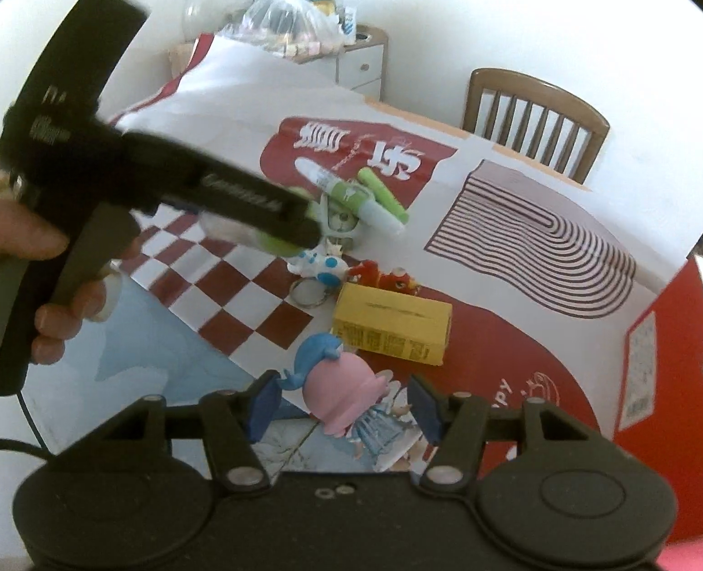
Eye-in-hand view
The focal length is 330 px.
Operator: Distance between point (389, 208) and the pink figurine at (344, 389) please
A. 15 inches
B. 26 inches
C. 5 inches
D. 9 inches
Robot: D
Operator: Point (575, 137) and the pink figurine at (344, 389): which one is nearer to the camera?
A. the pink figurine at (344, 389)
B. point (575, 137)
Robot: A
Operator: How far from the camera would you say point (217, 129) is?
A. 29 inches
B. 48 inches
C. 17 inches
Robot: C
Operator: What depth would a depth sensor at the camera report for point (618, 414)?
A. 5 inches
B. 7 inches
Robot: B
Operator: Could you estimate how far point (581, 213) is from the camera?
A. 26 inches
B. 14 inches
C. 50 inches
Robot: B
Operator: distance camera point (269, 230)
A rough figure will do.
Robot: 5 inches
Operator: What's the distance from my viewpoint to point (400, 141)?
A. 30 inches
B. 16 inches
Robot: B
Operator: Tell me the distance from the viewpoint to point (389, 208).
A. 7 inches
B. 20 inches
C. 12 inches
D. 5 inches
Robot: C
